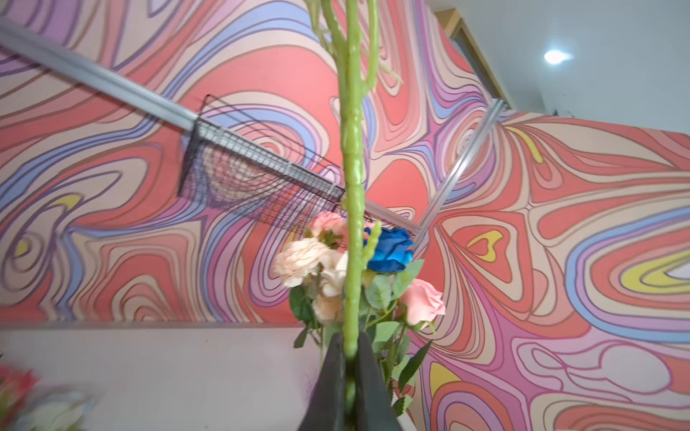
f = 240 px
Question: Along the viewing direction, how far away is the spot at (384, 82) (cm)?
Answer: 65

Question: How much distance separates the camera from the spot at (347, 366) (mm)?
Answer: 78

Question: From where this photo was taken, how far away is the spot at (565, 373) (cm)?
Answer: 55

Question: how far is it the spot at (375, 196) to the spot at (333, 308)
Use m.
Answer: 0.54

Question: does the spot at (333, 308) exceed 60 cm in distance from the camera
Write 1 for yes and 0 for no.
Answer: 0

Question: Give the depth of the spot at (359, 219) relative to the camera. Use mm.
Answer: 75

